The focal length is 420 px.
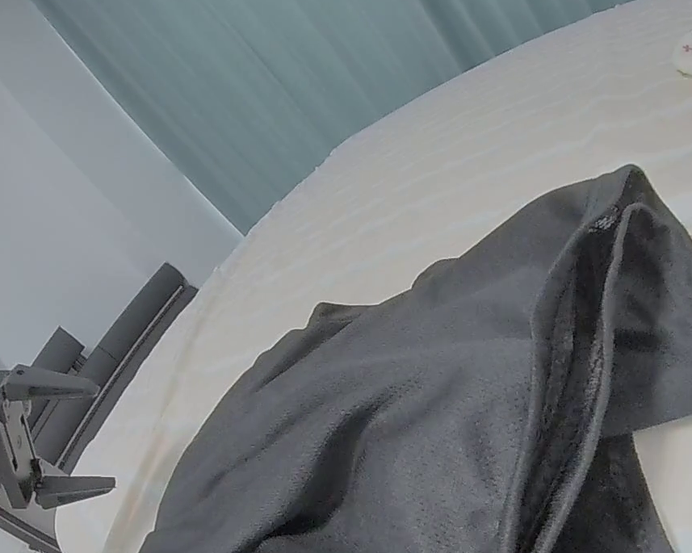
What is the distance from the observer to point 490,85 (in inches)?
29.67

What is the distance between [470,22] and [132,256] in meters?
2.020

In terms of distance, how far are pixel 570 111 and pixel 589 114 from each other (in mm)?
37

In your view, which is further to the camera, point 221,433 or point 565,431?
point 221,433

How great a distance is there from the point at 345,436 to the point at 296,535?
1.90 inches

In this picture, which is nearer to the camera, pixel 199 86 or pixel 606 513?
pixel 606 513

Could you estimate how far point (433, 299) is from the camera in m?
0.198

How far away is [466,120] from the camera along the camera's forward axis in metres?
0.609

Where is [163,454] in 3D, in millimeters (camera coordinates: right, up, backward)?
(-201, -171, -420)

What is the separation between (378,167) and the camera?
73.8cm

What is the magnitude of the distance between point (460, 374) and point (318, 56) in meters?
1.970

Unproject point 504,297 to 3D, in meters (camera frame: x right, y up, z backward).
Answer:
(0.060, -0.006, -0.156)

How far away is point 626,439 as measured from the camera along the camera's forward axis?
9.8 cm

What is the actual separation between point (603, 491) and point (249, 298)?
584 mm

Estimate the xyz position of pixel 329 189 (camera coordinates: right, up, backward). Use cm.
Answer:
(-3.8, 18.1, -92.0)

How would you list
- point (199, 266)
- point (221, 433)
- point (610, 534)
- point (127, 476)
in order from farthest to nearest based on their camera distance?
point (199, 266) > point (127, 476) > point (221, 433) > point (610, 534)

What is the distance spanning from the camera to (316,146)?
2153 mm

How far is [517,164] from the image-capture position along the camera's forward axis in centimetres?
34.4

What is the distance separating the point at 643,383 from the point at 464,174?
331 millimetres

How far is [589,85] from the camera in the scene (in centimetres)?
40.6

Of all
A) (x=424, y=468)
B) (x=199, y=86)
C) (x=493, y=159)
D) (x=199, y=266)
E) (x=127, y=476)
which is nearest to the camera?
(x=424, y=468)

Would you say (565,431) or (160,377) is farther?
(160,377)

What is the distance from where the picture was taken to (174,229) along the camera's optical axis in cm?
257.2
